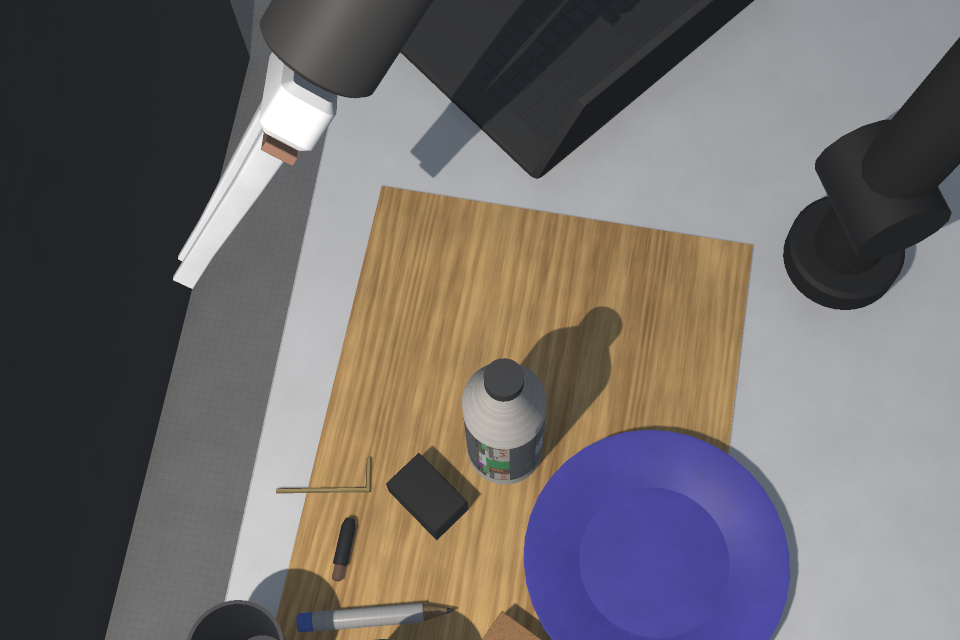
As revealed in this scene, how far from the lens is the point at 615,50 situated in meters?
1.22

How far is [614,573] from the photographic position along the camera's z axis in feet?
3.41

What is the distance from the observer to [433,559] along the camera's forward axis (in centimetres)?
105.2

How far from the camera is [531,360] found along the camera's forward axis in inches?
43.92

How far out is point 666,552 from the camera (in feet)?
3.43

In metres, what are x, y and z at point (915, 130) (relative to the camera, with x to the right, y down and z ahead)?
(0.326, -0.142, 0.910)

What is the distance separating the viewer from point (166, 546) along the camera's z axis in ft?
5.89

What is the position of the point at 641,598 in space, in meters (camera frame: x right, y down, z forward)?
(0.137, 0.237, 1.031)

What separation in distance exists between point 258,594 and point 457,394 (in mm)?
247

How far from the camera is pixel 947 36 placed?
1.23m

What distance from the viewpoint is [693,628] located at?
1.02 m

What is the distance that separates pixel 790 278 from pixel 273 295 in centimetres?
101.3

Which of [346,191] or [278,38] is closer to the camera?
[278,38]

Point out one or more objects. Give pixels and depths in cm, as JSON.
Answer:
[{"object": "bottle", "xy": [504, 421], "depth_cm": 92.9}, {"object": "hex key", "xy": [337, 489], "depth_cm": 107.2}]

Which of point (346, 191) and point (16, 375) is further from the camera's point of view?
point (16, 375)

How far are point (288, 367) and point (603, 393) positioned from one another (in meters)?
0.29

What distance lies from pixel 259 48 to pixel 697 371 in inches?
49.83

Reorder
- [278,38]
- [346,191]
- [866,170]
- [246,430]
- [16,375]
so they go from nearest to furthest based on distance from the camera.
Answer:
[278,38] → [866,170] → [346,191] → [16,375] → [246,430]
